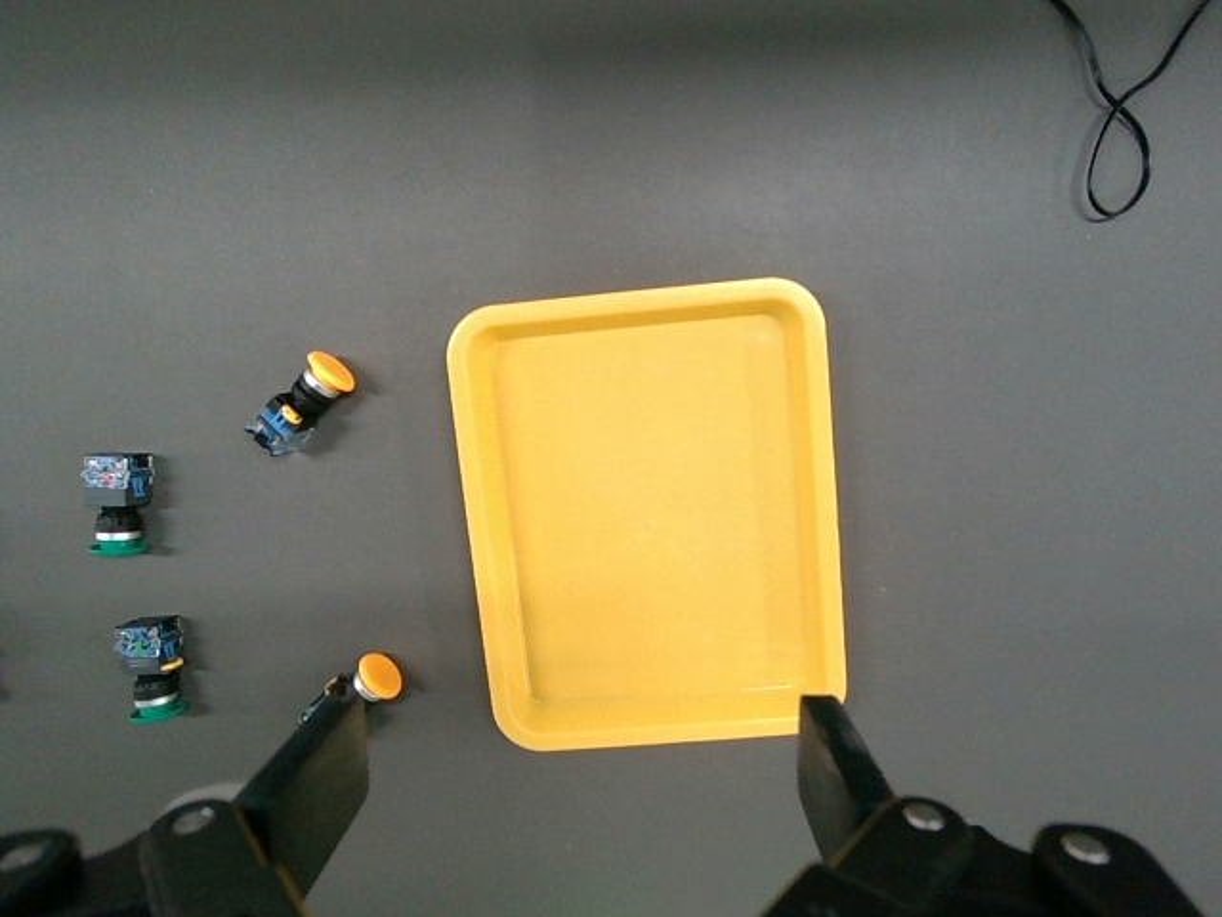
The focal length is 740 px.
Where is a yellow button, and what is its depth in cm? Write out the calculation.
Pixel: (329, 371)
Endpoints: (312, 353), (351, 392)
Size in the image = sqrt((351 - 312)^2 + (392 - 353)^2) = 55 px
Physical size: about 3.9 cm
Distance from the camera = focal length * physical size / size in the image = 740 * 3.9 / 55 = 52.5 cm
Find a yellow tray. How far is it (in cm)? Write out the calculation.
Pixel: (646, 428)
Endpoints: (632, 293), (667, 743)
Size in the image = sqrt((667 - 632)^2 + (743 - 293)^2) = 451 px
Physical size: about 33.0 cm
Distance from the camera = focal length * physical size / size in the image = 740 * 33.0 / 451 = 54.1 cm
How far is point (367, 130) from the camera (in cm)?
52.9
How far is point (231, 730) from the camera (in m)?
0.60
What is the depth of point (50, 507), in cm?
58.3
